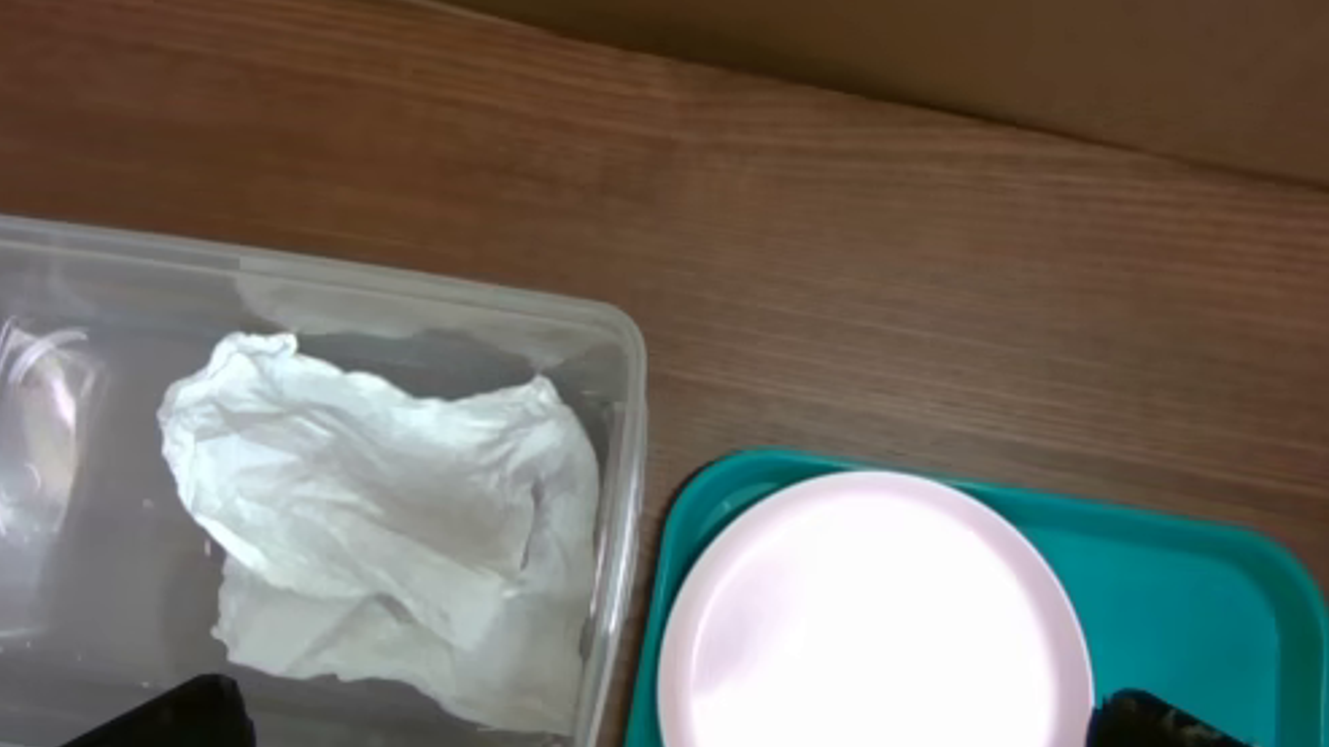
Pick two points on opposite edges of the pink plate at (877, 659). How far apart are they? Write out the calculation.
Physical span ≈ 18.8 cm
Edge pixels: (659, 684), (1090, 684)
Span in pixels = 1090 − 659 = 431 px
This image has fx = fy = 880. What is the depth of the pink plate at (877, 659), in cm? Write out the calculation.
Depth = focal length × physical span ÷ span in pixels = 880 × 18.8 ÷ 431 = 38.4 cm
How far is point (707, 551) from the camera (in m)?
0.390
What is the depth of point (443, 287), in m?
0.318
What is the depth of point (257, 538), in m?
0.357
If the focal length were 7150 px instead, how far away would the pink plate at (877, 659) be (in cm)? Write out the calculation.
Depth = focal length × physical span ÷ span in pixels = 7150 × 18.8 ÷ 431 = 311.9 cm
